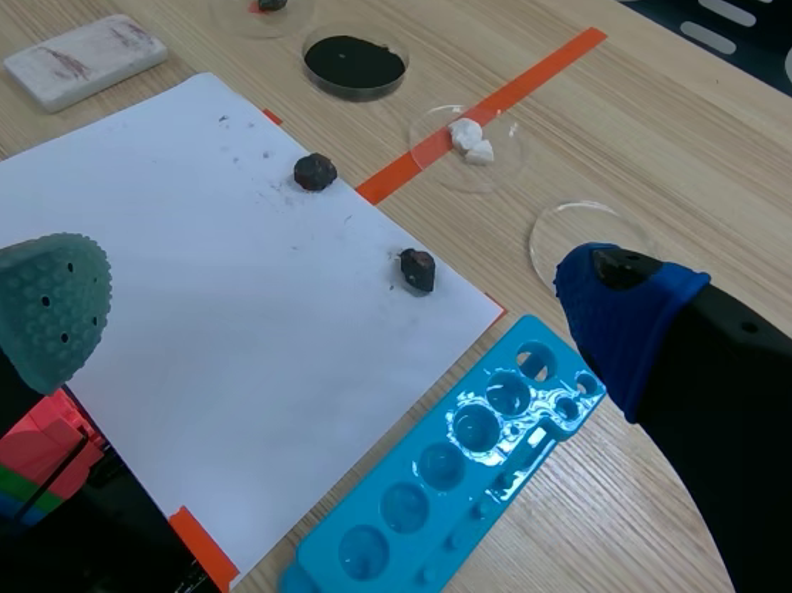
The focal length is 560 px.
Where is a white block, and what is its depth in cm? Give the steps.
Pixel: (95, 56)
Opposite edges: (24, 88), (145, 31)
Apparent span = √((145 − 24)² + (88 − 31)²) = 134 px
Actual span ≈ 10.0 cm
Depth = focal length × actual span / apparent span = 560 × 10.0 / 134 = 41.8 cm
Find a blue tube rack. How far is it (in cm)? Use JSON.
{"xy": [408, 525], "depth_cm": 22.4}
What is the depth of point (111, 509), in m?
0.277
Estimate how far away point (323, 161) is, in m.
0.379
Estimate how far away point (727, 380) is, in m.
0.076
